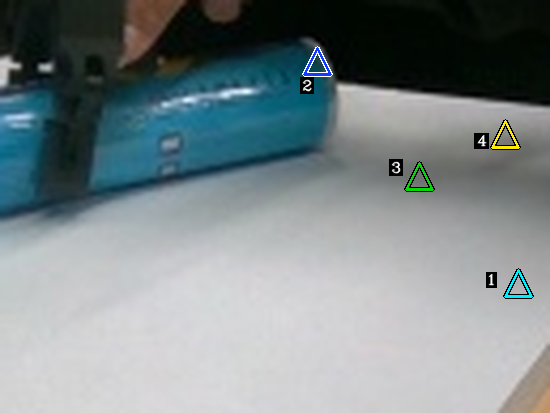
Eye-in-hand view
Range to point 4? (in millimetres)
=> 538
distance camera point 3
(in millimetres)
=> 481
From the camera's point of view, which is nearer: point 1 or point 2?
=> point 1
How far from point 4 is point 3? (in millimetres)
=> 84
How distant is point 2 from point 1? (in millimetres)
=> 182
